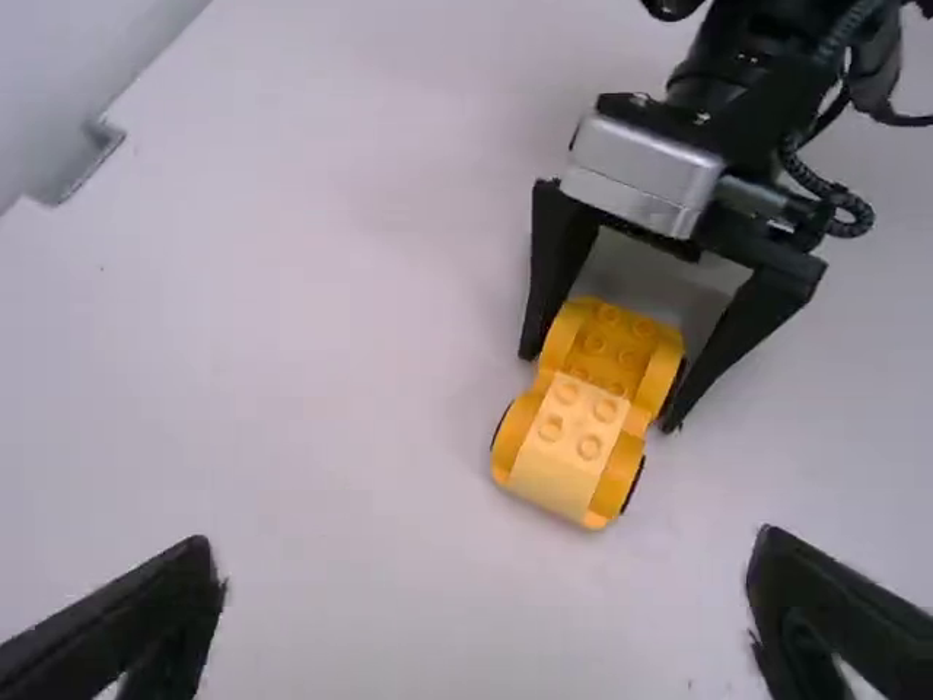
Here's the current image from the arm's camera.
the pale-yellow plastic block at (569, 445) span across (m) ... 0.050
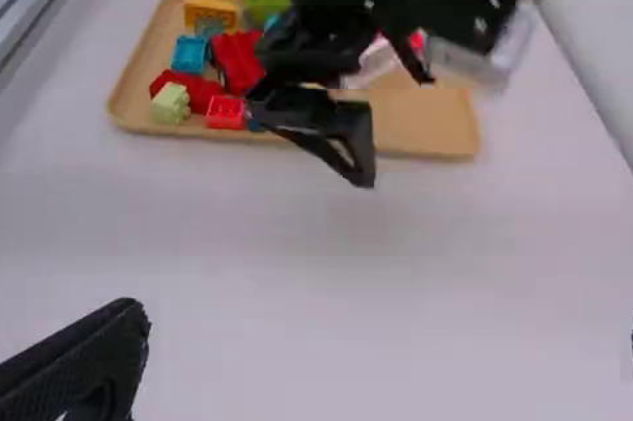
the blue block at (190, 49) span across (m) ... 0.034
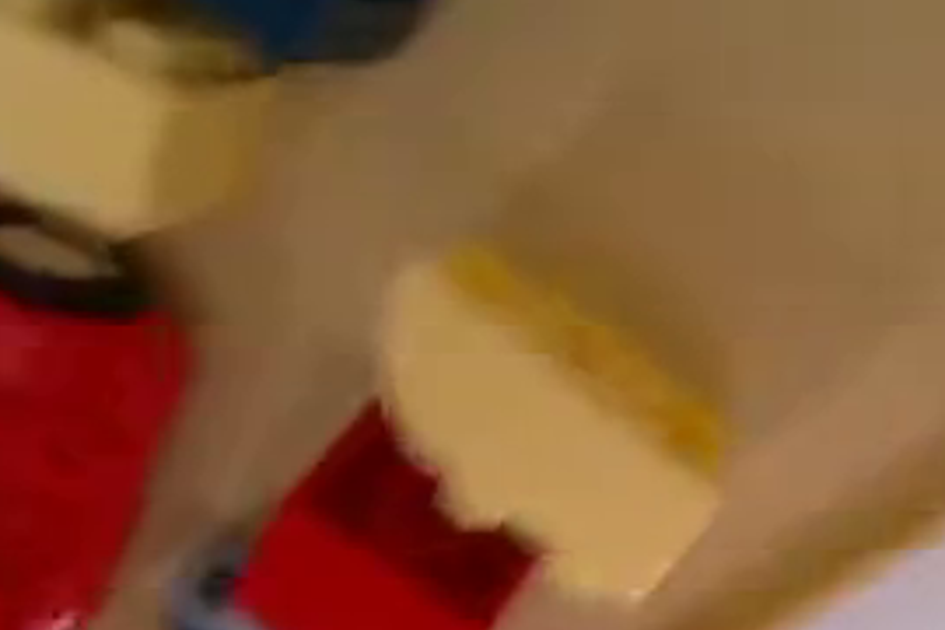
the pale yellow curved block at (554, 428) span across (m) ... 0.032
